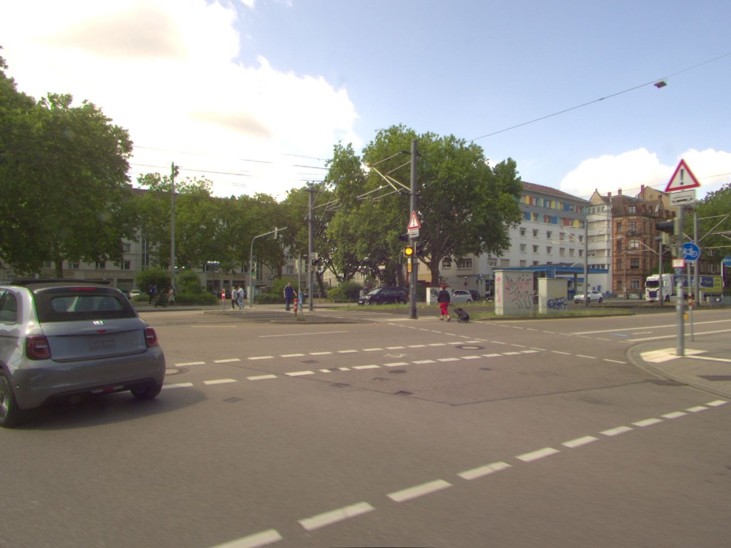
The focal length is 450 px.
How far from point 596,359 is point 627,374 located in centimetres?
170

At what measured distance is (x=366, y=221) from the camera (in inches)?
2176

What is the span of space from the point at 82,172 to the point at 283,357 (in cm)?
3235

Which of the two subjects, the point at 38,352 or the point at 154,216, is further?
the point at 154,216

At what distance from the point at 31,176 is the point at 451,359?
120 feet

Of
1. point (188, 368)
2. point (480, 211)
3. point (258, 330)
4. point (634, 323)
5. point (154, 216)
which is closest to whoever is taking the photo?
point (188, 368)

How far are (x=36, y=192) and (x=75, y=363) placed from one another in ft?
114

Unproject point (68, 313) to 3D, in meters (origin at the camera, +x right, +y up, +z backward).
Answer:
(-3.26, -0.42, -5.07)

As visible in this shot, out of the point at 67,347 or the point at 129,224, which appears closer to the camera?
the point at 67,347

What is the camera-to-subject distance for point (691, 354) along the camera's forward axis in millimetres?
10709

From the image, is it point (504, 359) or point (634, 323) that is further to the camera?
point (634, 323)

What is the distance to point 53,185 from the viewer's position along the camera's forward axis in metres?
33.3

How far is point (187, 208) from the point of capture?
65.8 metres

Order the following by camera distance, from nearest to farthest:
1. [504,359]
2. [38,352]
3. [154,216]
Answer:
[38,352], [504,359], [154,216]

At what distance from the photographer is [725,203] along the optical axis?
74924mm

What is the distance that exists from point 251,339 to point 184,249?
178 ft

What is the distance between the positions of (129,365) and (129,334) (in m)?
0.36

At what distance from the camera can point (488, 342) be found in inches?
499

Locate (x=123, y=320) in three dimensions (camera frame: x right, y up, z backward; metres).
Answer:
(-2.86, -0.54, -5.42)

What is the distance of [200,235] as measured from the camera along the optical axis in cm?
6775

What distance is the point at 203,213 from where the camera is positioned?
6446 centimetres

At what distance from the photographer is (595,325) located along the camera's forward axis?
61.2ft

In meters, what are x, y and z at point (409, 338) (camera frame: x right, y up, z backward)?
(1.33, -1.85, -13.32)
